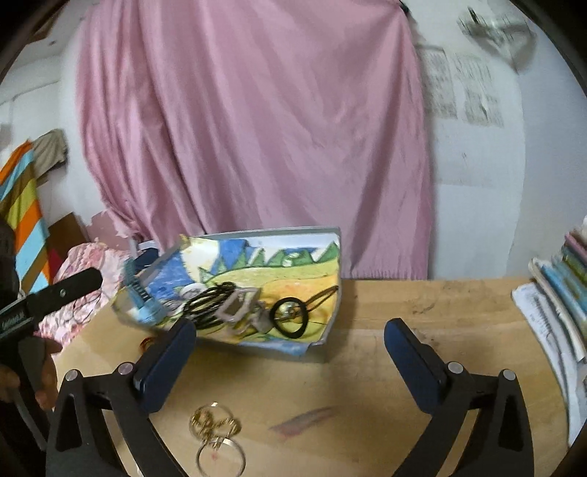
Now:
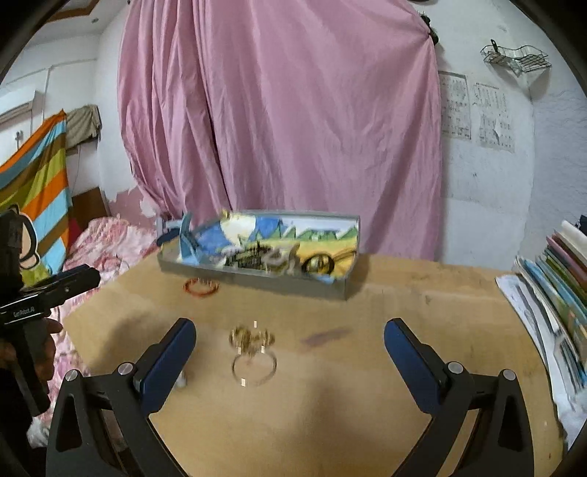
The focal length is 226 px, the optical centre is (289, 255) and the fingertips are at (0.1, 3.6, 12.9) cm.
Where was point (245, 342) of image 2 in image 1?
[208, 429]
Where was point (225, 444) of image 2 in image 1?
out of view
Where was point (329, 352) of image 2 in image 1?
[309, 442]
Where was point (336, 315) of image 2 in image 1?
[317, 387]
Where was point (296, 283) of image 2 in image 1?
[261, 350]
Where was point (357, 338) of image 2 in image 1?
[343, 420]
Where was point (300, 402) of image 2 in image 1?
out of view
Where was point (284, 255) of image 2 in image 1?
[244, 307]
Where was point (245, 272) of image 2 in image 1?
[200, 334]
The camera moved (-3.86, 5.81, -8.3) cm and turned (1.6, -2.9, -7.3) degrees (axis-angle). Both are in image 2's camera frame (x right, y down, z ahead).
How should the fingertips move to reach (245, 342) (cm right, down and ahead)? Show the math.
Same point in image 1: (208, 429)
Lens distortion: too large to triangulate
Depth by eye: about 23.7 cm
Right of the camera: about -4.9 cm
Down from the camera: about 9.7 cm
From the fingertips = (right, down, depth) - fingertips = (-4.9, 9.7, 23.7) - (0.1, 3.6, 12.9) = (-5.0, 6.1, 10.8) cm
Between the fingers? no
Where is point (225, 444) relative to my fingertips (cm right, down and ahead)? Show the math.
Same point in image 1: out of view, so can't triangulate
Depth by eye: about 13.0 cm
Right of the camera: about -5.2 cm
Down from the camera: about 15.4 cm
From the fingertips = (right, down, depth) - fingertips = (-5.2, 15.4, 13.0) - (0.1, 3.6, 12.9) = (-5.3, 11.8, 0.1) cm
Between the fingers? no
